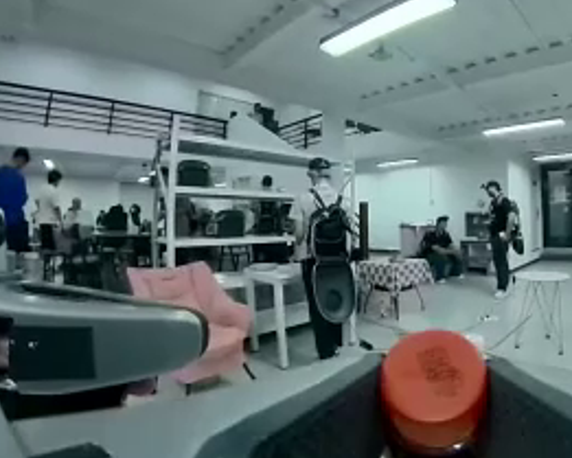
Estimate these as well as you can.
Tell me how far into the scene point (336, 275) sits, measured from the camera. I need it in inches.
It's roughly 103.6 in from the lens.
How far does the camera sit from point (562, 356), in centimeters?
About 198.4 cm.
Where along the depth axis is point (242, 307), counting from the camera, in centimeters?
I'd say 250.6 cm.
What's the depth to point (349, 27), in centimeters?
About 215.9 cm from the camera.
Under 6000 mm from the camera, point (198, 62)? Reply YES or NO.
YES.
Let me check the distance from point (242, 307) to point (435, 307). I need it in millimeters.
2667 mm
